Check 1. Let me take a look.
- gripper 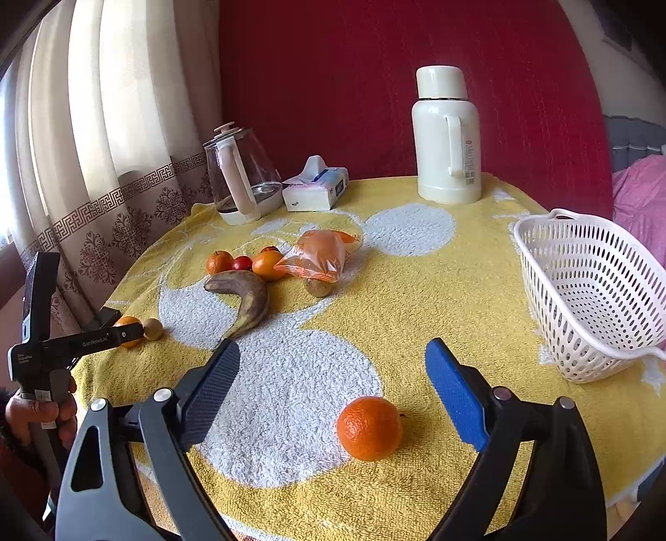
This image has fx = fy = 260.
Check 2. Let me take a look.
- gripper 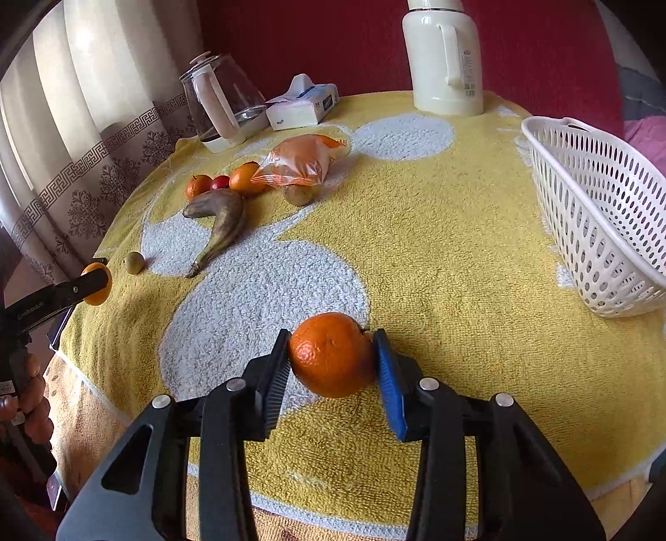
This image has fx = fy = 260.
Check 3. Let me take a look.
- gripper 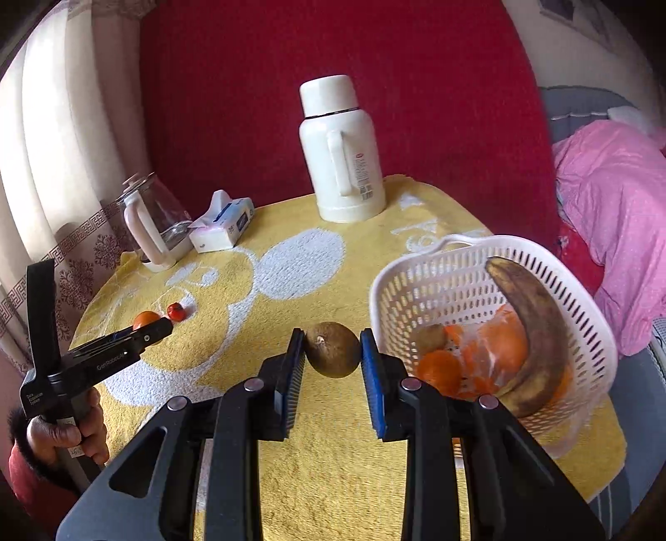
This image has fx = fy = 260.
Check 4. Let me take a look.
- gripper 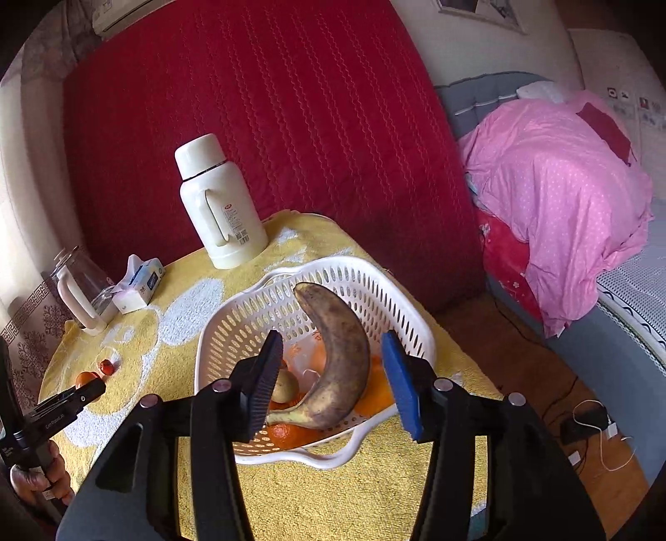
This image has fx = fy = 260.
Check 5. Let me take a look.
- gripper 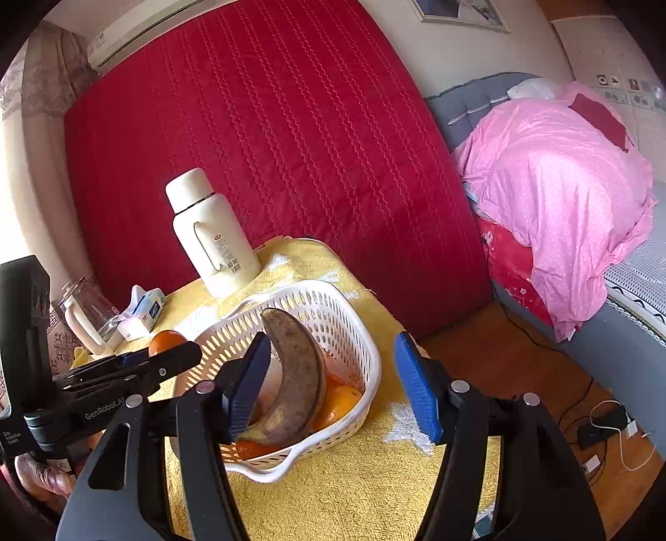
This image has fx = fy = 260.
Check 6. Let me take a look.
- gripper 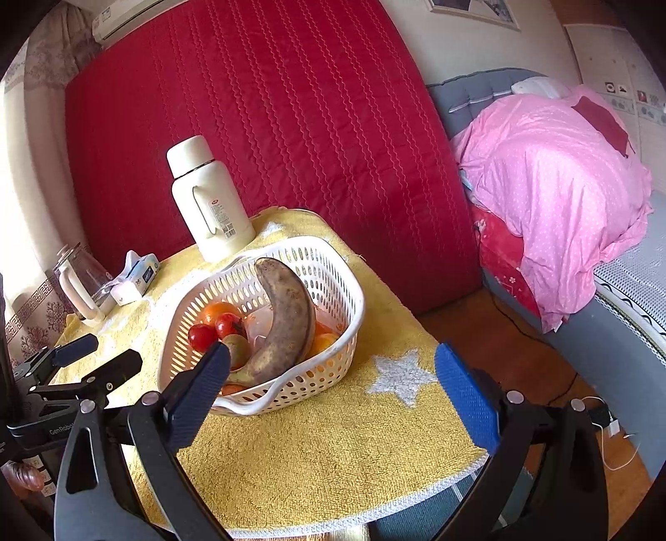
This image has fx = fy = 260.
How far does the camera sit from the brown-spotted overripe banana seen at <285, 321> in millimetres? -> 168 mm
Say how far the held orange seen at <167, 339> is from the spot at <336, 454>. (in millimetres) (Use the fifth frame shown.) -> 155 mm
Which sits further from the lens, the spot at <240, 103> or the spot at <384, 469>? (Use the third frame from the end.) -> the spot at <240, 103>
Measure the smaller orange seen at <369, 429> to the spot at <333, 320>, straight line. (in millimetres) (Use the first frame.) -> 128 mm
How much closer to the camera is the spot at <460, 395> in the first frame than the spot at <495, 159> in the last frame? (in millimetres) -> 753 mm
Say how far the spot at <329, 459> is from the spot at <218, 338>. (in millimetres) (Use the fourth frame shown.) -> 159 mm
